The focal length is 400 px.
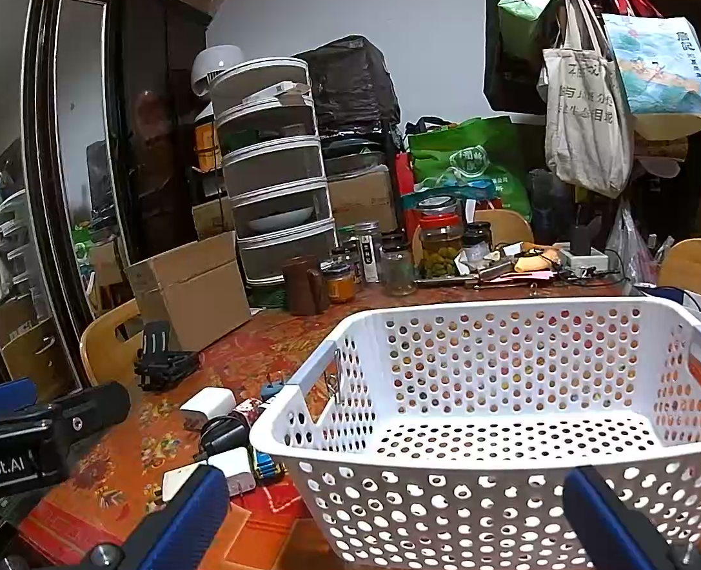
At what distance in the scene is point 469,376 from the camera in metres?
0.363

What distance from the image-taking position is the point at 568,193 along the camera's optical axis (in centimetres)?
124.9

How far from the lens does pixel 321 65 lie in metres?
1.257

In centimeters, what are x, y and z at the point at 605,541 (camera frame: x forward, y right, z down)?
(6.4, 6.0, 5.9)

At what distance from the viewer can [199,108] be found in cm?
152.4

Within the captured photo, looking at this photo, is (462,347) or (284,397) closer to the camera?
(284,397)

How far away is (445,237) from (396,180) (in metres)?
0.551

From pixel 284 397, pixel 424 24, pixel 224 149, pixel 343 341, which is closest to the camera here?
pixel 284 397

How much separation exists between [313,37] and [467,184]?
99.7cm

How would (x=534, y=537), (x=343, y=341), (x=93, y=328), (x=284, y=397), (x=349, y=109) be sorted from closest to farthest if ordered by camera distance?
1. (x=534, y=537)
2. (x=284, y=397)
3. (x=343, y=341)
4. (x=93, y=328)
5. (x=349, y=109)

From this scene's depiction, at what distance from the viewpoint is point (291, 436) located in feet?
0.779

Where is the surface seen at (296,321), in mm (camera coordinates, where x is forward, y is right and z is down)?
(820, -112, 73)

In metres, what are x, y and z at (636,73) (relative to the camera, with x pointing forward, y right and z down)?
(0.674, 0.652, -0.555)

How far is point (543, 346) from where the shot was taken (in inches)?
13.28

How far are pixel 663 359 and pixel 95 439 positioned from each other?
2.392 ft

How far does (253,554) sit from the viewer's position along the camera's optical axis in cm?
26.2

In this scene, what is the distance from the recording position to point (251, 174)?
2.877 feet

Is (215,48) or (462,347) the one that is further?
(215,48)

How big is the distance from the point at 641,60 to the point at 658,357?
2.805 feet

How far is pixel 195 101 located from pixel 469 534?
1800 millimetres

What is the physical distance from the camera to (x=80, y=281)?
37.35 inches

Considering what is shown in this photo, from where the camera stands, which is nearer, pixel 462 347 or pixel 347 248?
pixel 462 347

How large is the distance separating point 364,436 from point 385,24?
1.708 m
